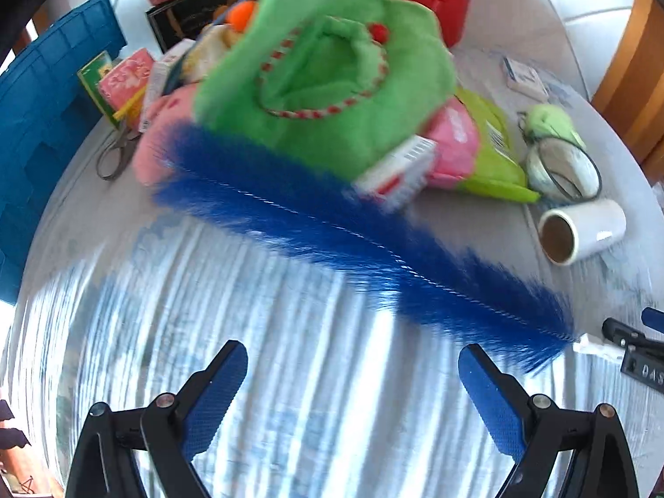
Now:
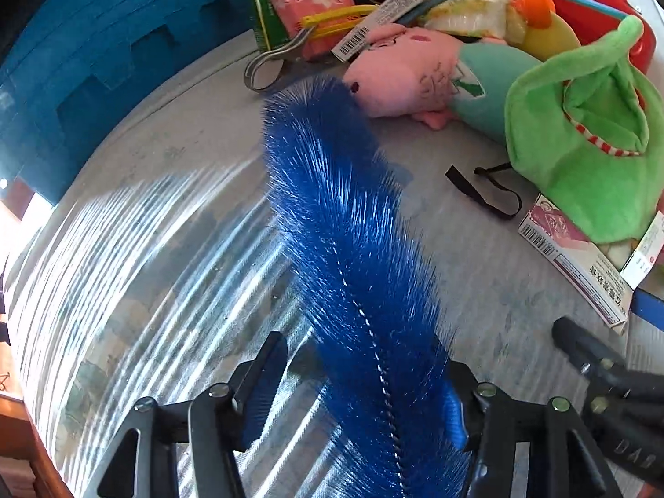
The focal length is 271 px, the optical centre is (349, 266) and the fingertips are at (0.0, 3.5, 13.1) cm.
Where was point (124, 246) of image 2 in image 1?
[61, 319]
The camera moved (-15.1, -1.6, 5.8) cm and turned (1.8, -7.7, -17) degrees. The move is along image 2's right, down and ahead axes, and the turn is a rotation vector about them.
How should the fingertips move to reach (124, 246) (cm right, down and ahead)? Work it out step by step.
Match in image 1: (61, 319)
Lens distortion: too large to triangulate
Depth ≈ 18.0 cm
Right of the camera ≈ -20.2 cm
Down from the camera ≈ -1.8 cm
Offset = (right, down, depth) - fingertips = (-20.2, -1.8, 18.0) - (0.0, 3.5, 13.1) = (-20.2, -5.3, 4.9) cm
Between the fingers? no
